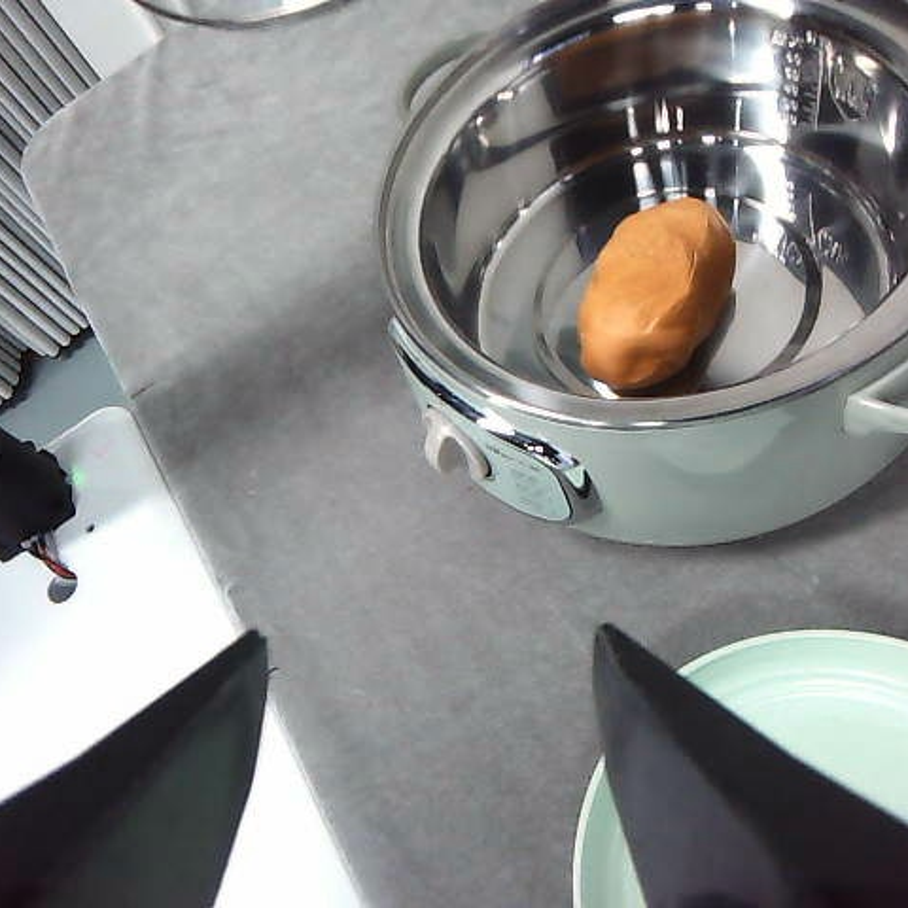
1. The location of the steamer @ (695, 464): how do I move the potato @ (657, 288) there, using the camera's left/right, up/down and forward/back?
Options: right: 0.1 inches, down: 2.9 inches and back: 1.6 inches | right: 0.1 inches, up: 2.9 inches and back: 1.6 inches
right: 0.1 inches, down: 2.9 inches and back: 1.6 inches
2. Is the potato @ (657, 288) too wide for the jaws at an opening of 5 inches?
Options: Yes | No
No
